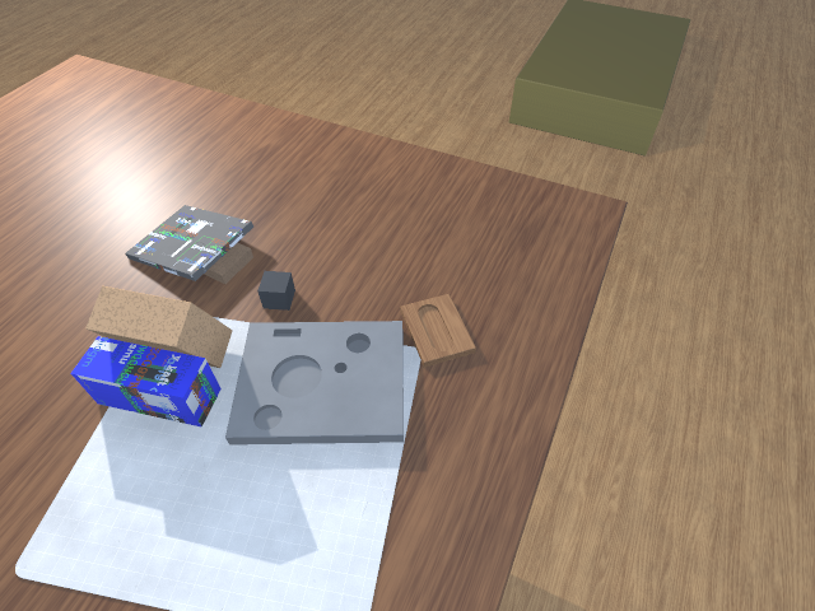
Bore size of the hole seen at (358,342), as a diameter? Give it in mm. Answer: 24 millimeters
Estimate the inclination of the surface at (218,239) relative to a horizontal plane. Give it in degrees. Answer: 10°
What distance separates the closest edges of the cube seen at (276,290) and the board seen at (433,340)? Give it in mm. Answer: 116 millimeters
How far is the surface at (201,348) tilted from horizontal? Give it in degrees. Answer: 90°
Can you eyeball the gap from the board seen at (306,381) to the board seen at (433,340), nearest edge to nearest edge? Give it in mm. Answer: 5 millimeters
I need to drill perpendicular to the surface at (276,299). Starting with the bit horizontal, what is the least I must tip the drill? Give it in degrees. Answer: 0°
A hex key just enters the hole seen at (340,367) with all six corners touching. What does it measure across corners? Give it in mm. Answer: 12 millimeters
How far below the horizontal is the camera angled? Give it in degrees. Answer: 51°
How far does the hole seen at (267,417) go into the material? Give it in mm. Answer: 6 millimeters
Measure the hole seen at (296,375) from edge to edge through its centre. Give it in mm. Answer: 46 millimeters
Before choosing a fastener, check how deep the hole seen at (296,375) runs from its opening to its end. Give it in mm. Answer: 6 millimeters
